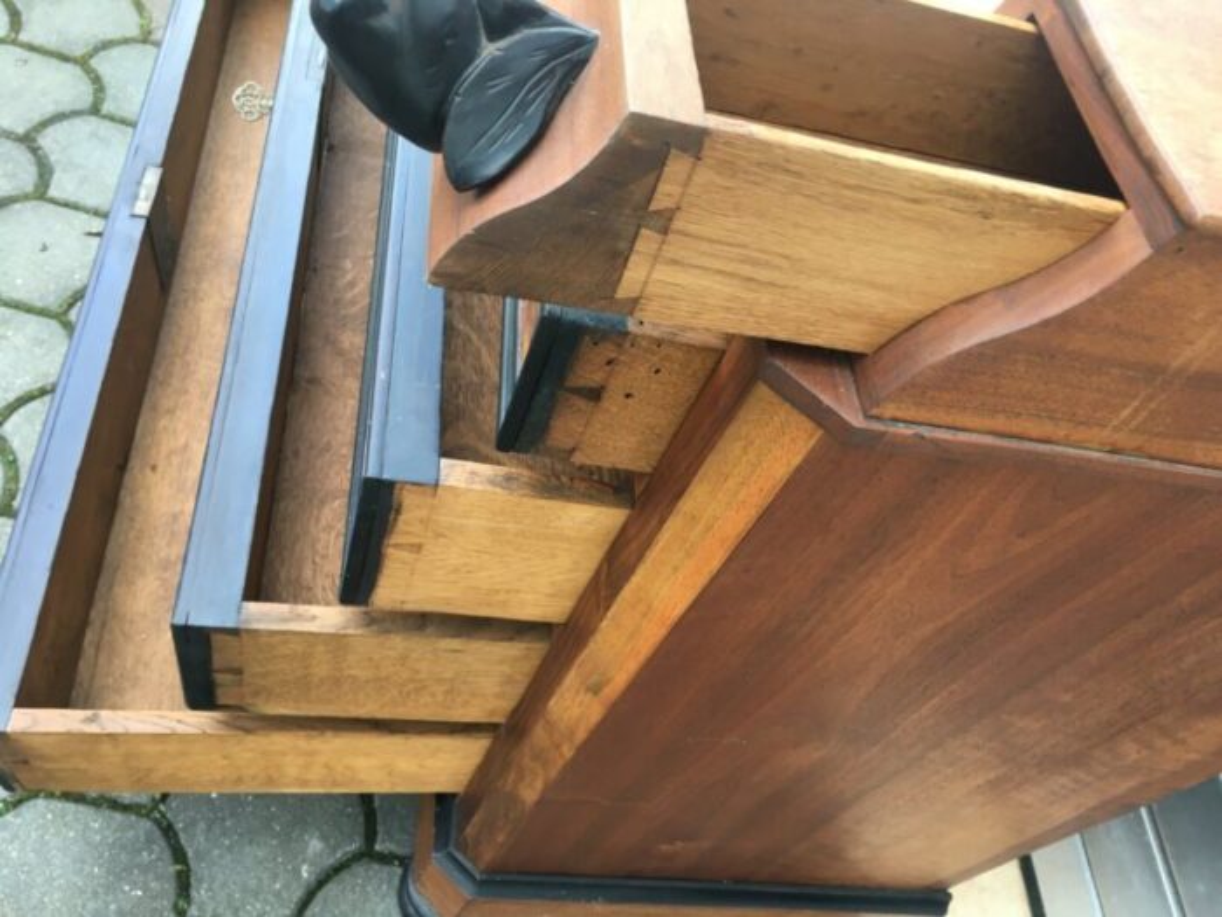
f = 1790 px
how far the light oak wood board located at [847, 238] from the spot at pixel [1065, 488]
1) 0.27 m
2) 0.12 m
1) 0.27 m
Is the spot at pixel [1058, 535] nearer the camera than the light oak wood board located at [847, 238], or is it the reverse?
1) the light oak wood board located at [847, 238]
2) the spot at pixel [1058, 535]
1) the light oak wood board located at [847, 238]
The spot at pixel [627, 42] — depth?
1) 1.00 m
2) 0.53 m
1) 1.00 m
Please report how much more distance separates the camera from the spot at pixel [322, 641] than from the spot at pixel [1065, 488].
1) 0.62 m
2) 0.88 m
3) 0.44 m
4) 0.31 m
4) 0.31 m
